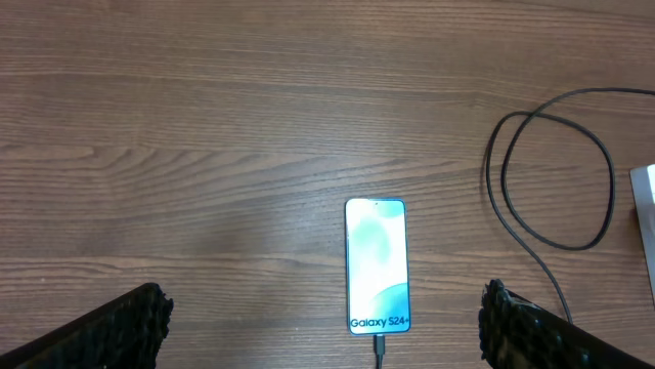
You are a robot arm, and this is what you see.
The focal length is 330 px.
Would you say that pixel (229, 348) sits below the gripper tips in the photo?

yes

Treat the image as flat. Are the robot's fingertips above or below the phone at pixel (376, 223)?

below

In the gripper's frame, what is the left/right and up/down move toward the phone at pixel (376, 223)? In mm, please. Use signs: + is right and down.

[58, 149]

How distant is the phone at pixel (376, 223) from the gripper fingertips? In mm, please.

317

